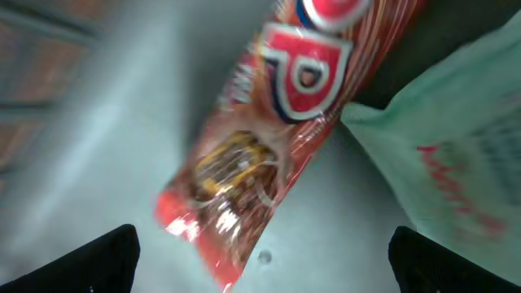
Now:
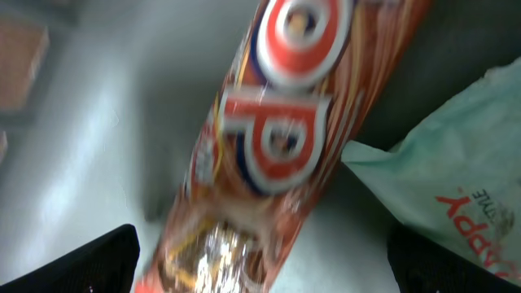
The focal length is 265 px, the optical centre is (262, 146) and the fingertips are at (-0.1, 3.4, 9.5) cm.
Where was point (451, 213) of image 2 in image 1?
[424, 159]
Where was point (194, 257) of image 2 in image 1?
[222, 165]
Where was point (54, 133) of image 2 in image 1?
[119, 54]
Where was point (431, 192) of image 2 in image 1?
[410, 143]
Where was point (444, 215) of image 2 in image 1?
[419, 161]
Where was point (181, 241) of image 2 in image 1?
[213, 151]
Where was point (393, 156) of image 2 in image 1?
[383, 115]
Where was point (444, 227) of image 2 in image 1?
[418, 171]
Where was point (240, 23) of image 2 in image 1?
out of view
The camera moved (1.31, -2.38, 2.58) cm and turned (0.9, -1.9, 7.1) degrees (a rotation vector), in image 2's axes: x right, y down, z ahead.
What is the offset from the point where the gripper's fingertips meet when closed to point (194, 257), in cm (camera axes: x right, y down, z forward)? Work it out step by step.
Same point in image 1: (222, 165)
Lens distortion: small
Without the rotation = (222, 165) rotated by (-0.9, 1.9, -7.1) degrees = (234, 173)
Parallax in y = 173 - 257 = -84 px
Pixels from centre = 173 - 146 = 27 px
Depth = (focal length · move down - pixels from centre · move ahead) / parallax = (265 · (-2.38) - 27 · 2.58) / (-84) = (-630.7 - 69.66) / (-84) = -700.36 / (-84) = 8.3 cm
Right of the camera = (x - centre x) · depth / focal length = (194 - 262) · 8.3 / 265 = -2.1 cm
Down from the camera = (y - centre y) · depth / focal length = (257 - 146) · 8.3 / 265 = 3.5 cm
Offset = (right, down, depth) - fingertips = (-2.1, 3.5, 8.3) - (-0.1, 3.4, 9.5) = (-2.0, 0.1, -1.2) cm
Between the fingers? maybe
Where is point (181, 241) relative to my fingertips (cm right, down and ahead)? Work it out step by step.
Same point in image 1: (213, 151)
Lens distortion: small
Without the rotation = (213, 151) rotated by (-0.9, 1.9, -7.1) degrees = (223, 161)
Parallax in y = 161 - 241 = -80 px
Pixels from centre = 161 - 146 = 15 px
Depth = (focal length · move down - pixels from centre · move ahead) / parallax = (265 · (-2.38) - 15 · 2.58) / (-80) = (-630.7 - 38.7) / (-80) = -669.4 / (-80) = 8.4 cm
Right of the camera = (x - centre x) · depth / focal length = (181 - 262) · 8.4 / 265 = -2.6 cm
Down from the camera = (y - centre y) · depth / focal length = (241 - 146) · 8.4 / 265 = 3.0 cm
Offset = (right, down, depth) - fingertips = (-2.6, 3.0, 8.4) - (-0.1, 3.4, 9.5) = (-2.5, -0.4, -1.1) cm
Between the fingers? maybe
